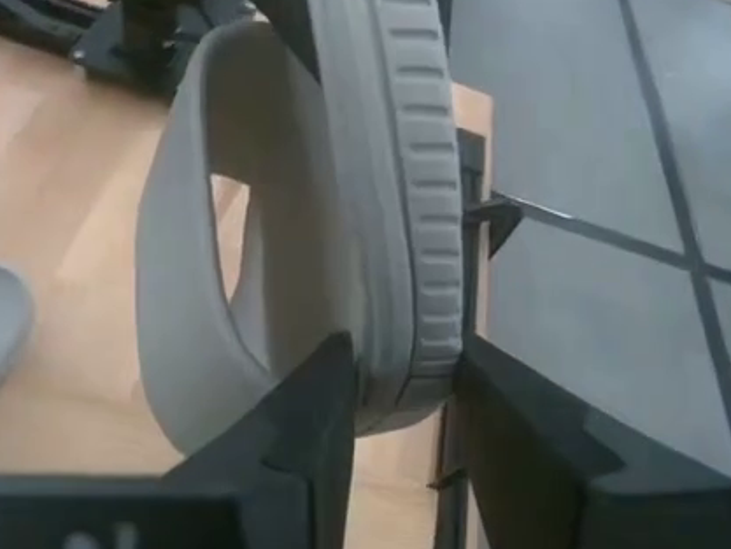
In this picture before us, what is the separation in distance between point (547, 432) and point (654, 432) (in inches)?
67.03

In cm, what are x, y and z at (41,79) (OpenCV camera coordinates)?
(-30.3, -18.1, 50.9)

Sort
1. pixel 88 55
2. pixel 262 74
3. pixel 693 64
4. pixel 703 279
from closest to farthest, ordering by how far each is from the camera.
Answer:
1. pixel 262 74
2. pixel 88 55
3. pixel 703 279
4. pixel 693 64

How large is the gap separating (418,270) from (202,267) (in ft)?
0.176

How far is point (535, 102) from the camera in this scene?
2146mm

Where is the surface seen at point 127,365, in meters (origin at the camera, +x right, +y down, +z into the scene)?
(-0.173, 0.066, 0.401)

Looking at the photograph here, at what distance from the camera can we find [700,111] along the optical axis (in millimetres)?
2448

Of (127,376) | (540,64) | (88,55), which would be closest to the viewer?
(127,376)

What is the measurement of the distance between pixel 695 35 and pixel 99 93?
3.087 metres

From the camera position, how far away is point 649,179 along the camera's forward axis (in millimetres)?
2104

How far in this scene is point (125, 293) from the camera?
0.431 metres

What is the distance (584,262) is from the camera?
1.792 metres

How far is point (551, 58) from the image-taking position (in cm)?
234.3

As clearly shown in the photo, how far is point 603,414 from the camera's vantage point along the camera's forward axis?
0.074 meters

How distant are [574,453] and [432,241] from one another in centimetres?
3.9

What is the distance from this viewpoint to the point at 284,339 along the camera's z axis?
6.91 inches

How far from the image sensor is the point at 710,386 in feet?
5.542

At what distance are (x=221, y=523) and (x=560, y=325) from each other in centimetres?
169.9

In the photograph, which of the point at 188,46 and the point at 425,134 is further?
the point at 188,46

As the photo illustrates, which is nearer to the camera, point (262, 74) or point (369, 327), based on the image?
point (369, 327)

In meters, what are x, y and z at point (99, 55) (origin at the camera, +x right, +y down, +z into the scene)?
(-0.251, -0.206, 0.518)

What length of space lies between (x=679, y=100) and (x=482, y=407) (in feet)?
9.151

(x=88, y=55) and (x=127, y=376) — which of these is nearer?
(x=127, y=376)
